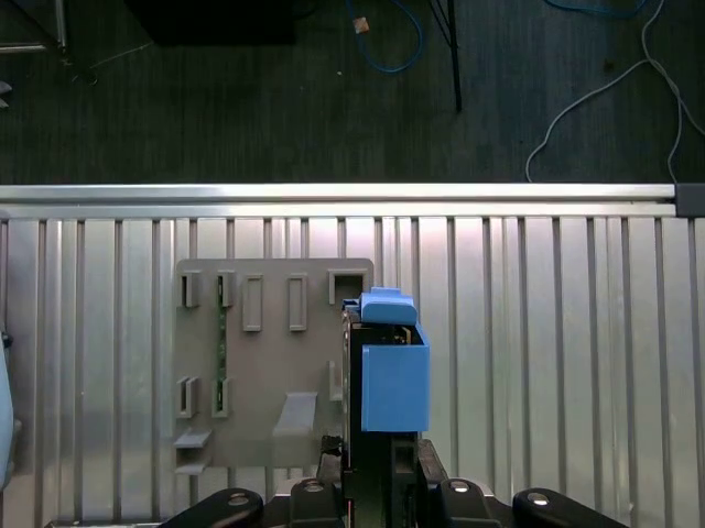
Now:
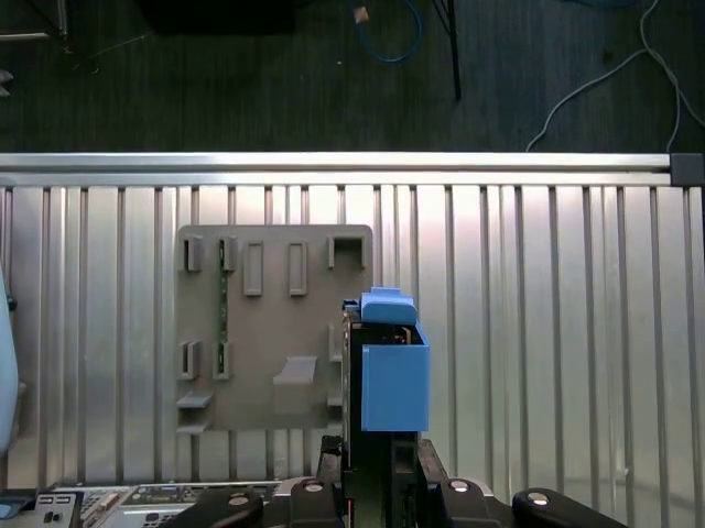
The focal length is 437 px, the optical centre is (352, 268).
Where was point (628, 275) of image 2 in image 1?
[632, 308]
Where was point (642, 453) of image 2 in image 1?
[647, 489]
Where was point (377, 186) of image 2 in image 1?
[378, 218]
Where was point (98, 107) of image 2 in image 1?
[97, 118]
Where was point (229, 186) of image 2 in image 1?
[228, 218]
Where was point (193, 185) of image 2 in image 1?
[191, 217]
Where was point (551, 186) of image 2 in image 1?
[555, 217]
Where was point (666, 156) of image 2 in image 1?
[671, 186]
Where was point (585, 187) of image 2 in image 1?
[589, 218]
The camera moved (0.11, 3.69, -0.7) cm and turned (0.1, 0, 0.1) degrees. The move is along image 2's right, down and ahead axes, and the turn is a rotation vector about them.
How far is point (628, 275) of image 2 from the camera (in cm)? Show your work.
Match in image 1: (632, 308)
Lens distortion: small
With the camera's turn undone = (632, 308) rotated by (-0.1, 0, -0.1) degrees = (632, 308)
Parallax in y = 308 - 275 = 33 px
Pixels from centre = 308 - 268 = 40 px
Depth = (focal length * move down - pixels from centre * move ahead) / parallax = (437 * 3.69 - 40 * (-0.7)) / 33 = (1612.53 - (-28)) / 33 = 1640.53 / 33 = 49.7 cm
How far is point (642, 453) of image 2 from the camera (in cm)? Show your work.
Match in image 1: (647, 489)
Lens distortion: small
With the camera's turn undone = (647, 489) rotated by (-0.1, 0, -0.1) degrees = (648, 489)
Parallax in y = 489 - 453 = 36 px
Pixels from centre = 489 - 268 = 221 px
Depth = (focal length * move down - pixels from centre * move ahead) / parallax = (437 * 3.69 - 221 * (-0.7)) / 36 = (1612.53 - (-154.7)) / 36 = 1767.23 / 36 = 49.1 cm
